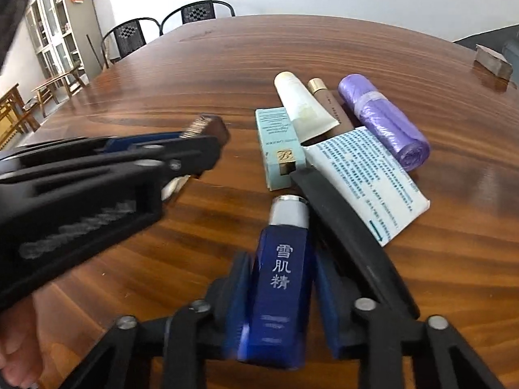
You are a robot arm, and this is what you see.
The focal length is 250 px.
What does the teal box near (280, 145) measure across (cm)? 2.5 centimeters.
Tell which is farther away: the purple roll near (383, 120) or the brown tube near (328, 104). The brown tube.
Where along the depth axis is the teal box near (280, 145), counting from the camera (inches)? 6.1 inches.
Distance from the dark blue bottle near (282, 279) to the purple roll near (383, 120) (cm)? 13.5 centimeters.
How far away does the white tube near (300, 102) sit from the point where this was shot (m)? 0.198 meters.
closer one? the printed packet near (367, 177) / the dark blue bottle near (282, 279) The dark blue bottle.
